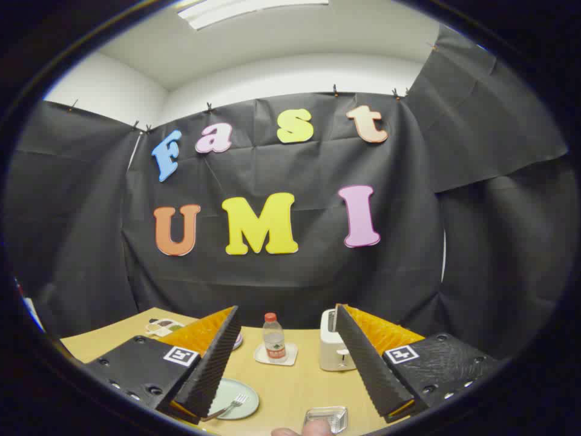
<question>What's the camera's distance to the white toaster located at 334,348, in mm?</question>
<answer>Roughly 350 mm from the viewpoint.</answer>
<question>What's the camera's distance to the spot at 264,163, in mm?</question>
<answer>Roughly 919 mm from the viewpoint.</answer>
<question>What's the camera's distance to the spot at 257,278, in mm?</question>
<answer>Roughly 839 mm from the viewpoint.</answer>
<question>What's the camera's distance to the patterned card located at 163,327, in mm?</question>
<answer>Roughly 572 mm from the viewpoint.</answer>
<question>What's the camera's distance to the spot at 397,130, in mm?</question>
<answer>Roughly 827 mm from the viewpoint.</answer>
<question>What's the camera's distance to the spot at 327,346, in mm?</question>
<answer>Roughly 359 mm from the viewpoint.</answer>
